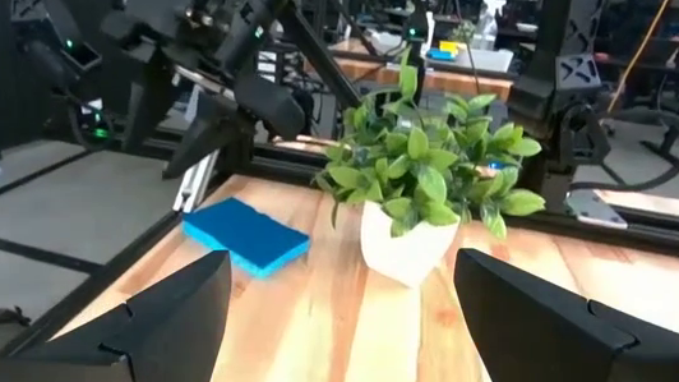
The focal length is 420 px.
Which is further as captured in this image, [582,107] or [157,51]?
[582,107]

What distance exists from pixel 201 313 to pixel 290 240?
11.34 inches

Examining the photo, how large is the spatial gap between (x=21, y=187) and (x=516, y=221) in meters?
2.37

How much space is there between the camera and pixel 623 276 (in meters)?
0.41

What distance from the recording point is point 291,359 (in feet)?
0.87

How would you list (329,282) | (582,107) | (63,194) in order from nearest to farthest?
(329,282), (582,107), (63,194)

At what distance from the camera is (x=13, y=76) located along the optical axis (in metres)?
2.36

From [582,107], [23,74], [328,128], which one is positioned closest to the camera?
[582,107]

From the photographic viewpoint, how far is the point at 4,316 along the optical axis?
50.2cm

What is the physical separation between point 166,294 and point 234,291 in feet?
0.82

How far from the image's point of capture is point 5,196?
1894mm

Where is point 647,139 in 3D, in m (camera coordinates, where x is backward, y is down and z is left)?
(-3.863, -0.454, -2.750)

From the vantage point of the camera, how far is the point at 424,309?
326 mm

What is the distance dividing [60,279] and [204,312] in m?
1.68

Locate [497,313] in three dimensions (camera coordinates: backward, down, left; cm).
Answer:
(-8.9, 2.6, -3.3)

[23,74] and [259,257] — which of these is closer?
[259,257]

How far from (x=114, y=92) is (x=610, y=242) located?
25.51 inches

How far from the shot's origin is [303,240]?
0.37 meters

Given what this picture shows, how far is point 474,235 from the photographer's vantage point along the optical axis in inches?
17.44

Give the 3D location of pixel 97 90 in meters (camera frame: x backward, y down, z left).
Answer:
(-0.542, -0.137, 0.329)

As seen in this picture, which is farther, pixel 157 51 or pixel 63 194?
pixel 63 194

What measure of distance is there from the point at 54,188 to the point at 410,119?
2282 mm

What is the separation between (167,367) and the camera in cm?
6.8
